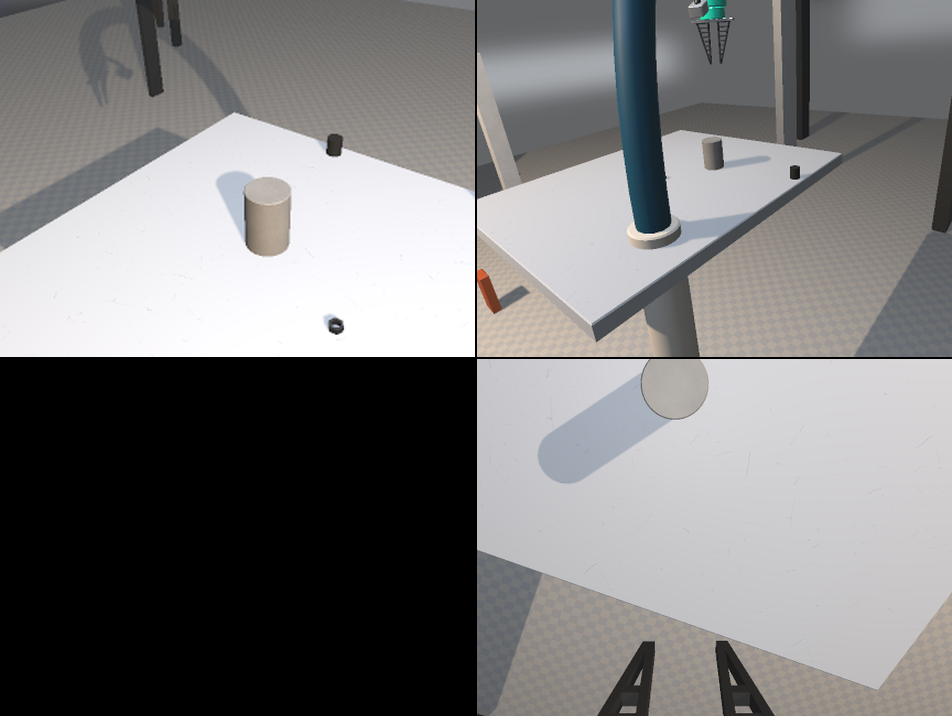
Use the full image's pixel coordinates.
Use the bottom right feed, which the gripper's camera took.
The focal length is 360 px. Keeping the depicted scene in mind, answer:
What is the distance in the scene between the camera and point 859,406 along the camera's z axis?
13.53 inches

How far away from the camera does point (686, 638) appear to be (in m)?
1.573

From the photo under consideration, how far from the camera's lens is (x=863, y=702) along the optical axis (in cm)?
180.7

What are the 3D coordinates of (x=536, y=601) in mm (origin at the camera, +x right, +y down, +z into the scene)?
(-725, 261, 1432)

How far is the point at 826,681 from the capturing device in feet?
5.705

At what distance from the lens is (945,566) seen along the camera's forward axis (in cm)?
42.3

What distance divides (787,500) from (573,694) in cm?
162.4

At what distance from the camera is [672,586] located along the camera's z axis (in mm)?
398

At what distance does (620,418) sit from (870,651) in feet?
1.273

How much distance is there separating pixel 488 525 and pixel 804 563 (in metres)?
0.331

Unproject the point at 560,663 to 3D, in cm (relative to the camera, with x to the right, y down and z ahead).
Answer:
(-66.9, 54.5, 155.9)

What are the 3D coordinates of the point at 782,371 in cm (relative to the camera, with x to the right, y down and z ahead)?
(6.1, -14.9, 32.4)

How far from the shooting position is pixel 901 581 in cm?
42.4

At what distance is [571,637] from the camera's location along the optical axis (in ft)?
4.967

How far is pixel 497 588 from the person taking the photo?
4.566 ft
